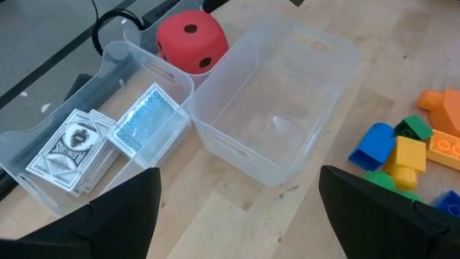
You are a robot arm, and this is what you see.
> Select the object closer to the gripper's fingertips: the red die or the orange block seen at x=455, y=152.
red die
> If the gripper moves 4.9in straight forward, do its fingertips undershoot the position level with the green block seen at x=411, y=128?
yes
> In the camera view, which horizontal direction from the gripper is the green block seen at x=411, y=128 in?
right
